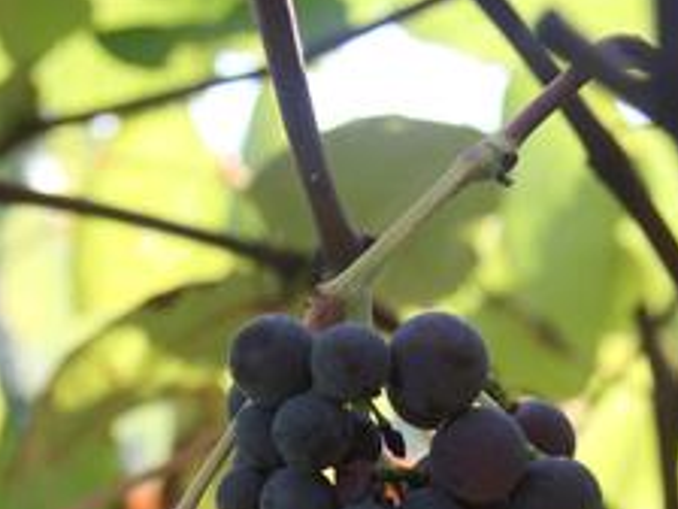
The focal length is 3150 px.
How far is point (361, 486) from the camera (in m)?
0.445
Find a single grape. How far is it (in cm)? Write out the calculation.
Location: (437, 368)
Endpoints: (416, 425), (452, 316)
Size in pixels = sqrt((452 - 416)^2 + (425 - 316)^2) = 115 px
True size: about 1.6 cm
Depth = focal length * true size / size in pixels = 3150 * 1.6 / 115 = 43.8 cm
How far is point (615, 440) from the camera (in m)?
0.760
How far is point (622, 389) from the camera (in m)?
0.754
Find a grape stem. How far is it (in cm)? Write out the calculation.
Location: (455, 183)
Endpoints: (319, 298), (609, 43)
Size in pixels = sqrt((609 - 319)^2 + (298 - 43)^2) = 386 px
True size: about 5.5 cm
Depth = focal length * true size / size in pixels = 3150 * 5.5 / 386 = 44.9 cm
